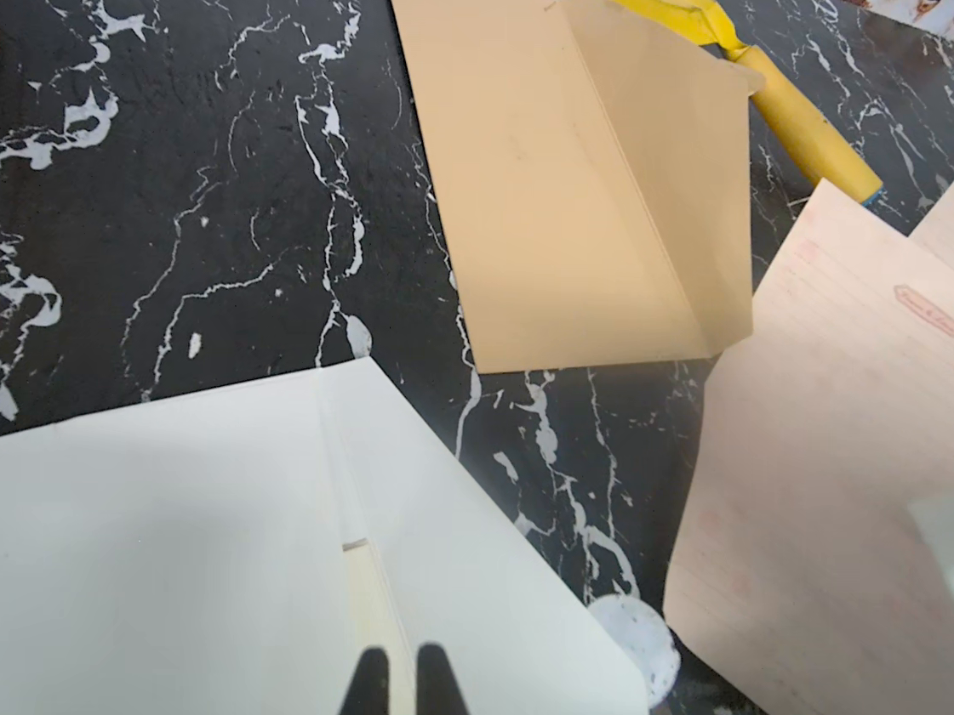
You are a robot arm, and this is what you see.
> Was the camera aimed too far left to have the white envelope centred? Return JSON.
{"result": "no"}
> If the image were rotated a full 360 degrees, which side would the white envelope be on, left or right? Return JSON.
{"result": "left"}
